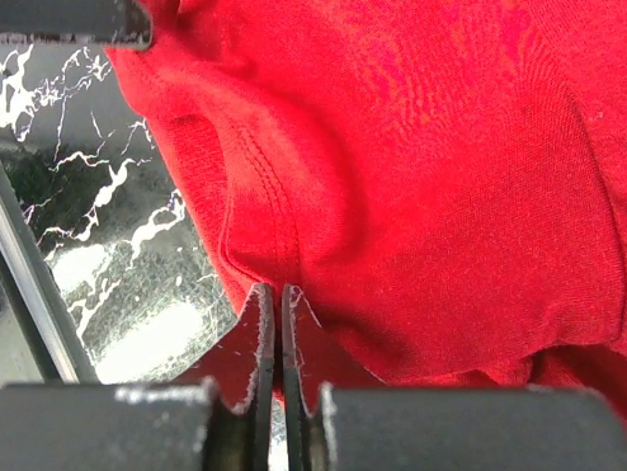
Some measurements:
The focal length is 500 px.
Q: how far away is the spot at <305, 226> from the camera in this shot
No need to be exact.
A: 16 cm
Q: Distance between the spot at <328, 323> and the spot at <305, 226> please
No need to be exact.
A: 3 cm
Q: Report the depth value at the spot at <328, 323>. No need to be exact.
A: 16 cm
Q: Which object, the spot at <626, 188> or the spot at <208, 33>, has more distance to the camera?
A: the spot at <208, 33>
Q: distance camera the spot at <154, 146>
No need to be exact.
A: 24 cm
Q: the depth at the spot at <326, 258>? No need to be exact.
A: 16 cm
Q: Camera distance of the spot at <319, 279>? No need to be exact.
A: 16 cm
